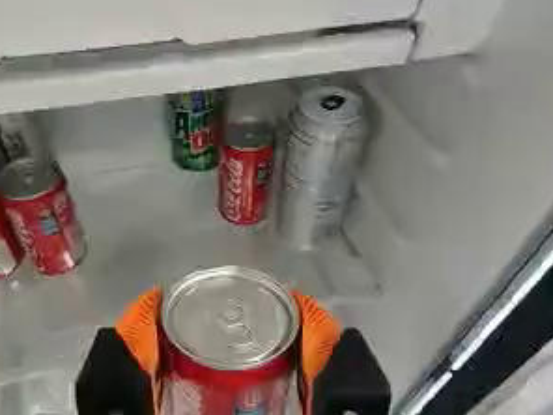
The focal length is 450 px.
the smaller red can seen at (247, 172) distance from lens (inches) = 17.2
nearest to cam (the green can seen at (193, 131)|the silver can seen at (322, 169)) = silver can
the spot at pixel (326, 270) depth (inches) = 18.1
